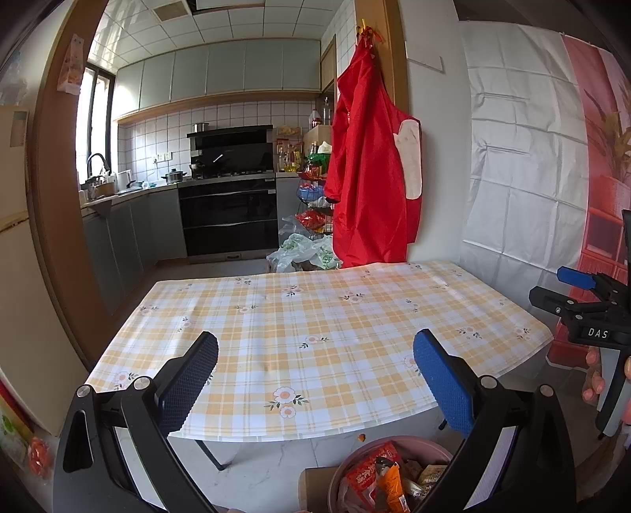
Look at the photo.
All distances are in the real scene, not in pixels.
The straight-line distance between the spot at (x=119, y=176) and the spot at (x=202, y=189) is 112.8 cm.
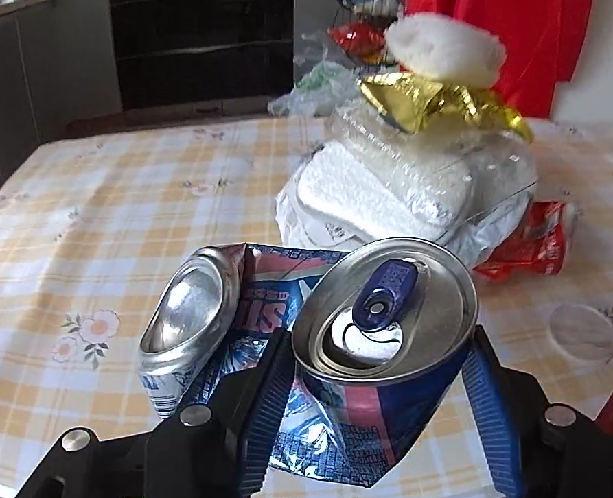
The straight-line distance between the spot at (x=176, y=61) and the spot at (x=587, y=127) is 183.5 cm.
